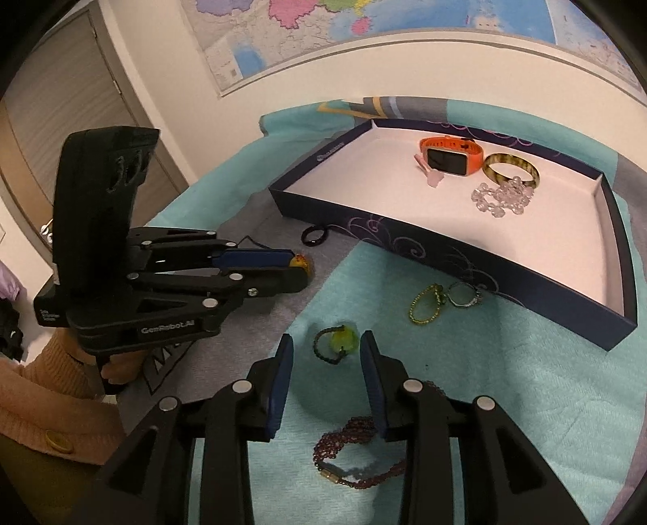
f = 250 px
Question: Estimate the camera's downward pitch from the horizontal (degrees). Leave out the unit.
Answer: 45

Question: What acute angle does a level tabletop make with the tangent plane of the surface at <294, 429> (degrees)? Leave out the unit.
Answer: 0

